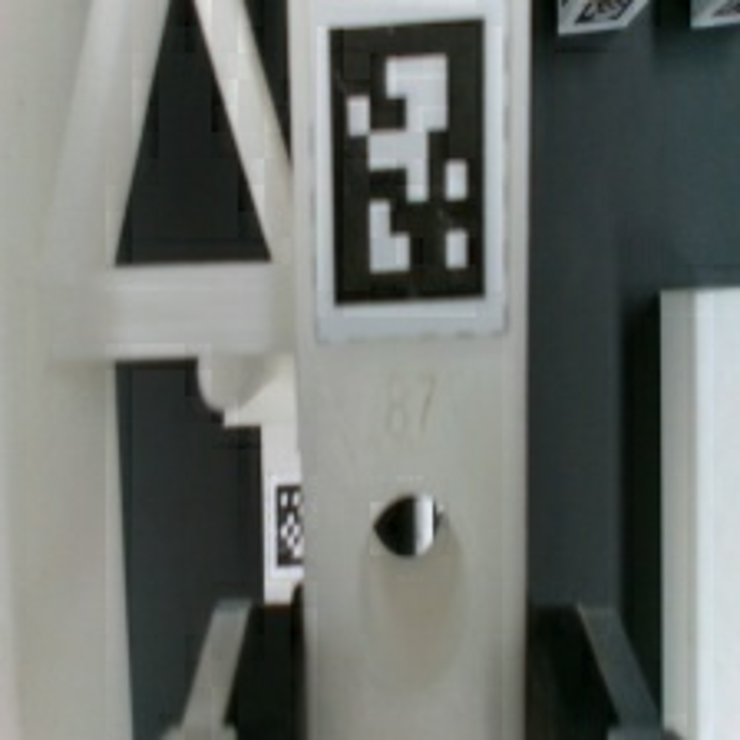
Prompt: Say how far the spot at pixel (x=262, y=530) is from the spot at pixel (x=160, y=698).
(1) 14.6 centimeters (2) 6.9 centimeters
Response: 2

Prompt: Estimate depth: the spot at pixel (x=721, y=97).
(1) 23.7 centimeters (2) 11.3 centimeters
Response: 1

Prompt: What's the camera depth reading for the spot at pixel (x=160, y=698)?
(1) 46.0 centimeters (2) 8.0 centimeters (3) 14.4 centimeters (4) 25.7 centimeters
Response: 4

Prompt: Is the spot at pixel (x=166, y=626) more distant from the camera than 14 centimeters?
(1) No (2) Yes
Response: 2

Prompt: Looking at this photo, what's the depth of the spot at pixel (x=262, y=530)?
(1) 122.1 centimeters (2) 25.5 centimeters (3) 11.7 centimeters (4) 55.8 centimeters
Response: 2

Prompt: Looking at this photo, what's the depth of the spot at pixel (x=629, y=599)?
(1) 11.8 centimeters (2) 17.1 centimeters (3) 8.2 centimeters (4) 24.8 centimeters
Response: 4

